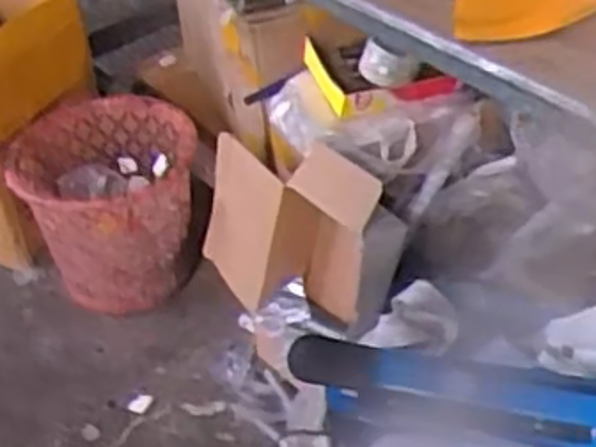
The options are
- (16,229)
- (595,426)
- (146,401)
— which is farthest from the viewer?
(16,229)

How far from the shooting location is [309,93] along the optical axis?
141.4cm

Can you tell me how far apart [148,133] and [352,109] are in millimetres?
385

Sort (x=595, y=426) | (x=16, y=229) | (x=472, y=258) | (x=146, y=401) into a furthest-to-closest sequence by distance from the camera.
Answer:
(x=16, y=229) > (x=146, y=401) > (x=472, y=258) > (x=595, y=426)

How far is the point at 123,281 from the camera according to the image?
1510 millimetres

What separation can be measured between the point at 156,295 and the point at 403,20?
992 millimetres

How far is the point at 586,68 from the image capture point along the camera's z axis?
0.573 metres

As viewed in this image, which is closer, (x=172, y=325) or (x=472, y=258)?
(x=472, y=258)

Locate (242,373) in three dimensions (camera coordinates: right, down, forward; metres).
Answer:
(-0.081, 0.217, 1.470)

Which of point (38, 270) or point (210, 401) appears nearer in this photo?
point (210, 401)

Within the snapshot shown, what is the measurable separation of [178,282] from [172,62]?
0.465 metres

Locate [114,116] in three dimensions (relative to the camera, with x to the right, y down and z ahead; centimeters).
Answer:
(-29.1, -17.0, 158.7)

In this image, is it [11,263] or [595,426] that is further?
[11,263]

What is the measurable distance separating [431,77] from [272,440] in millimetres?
542

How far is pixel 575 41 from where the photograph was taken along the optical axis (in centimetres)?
58.9

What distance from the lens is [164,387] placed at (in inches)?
57.99

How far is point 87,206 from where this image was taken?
142.2cm

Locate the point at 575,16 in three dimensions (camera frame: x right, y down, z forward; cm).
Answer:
(16.6, -12.4, 60.4)

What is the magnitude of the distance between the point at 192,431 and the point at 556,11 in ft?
3.159

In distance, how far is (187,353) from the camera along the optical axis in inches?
60.24

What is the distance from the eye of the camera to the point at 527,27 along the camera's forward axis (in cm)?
58.8

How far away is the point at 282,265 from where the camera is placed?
136.6cm

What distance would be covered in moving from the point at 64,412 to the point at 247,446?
0.910 ft
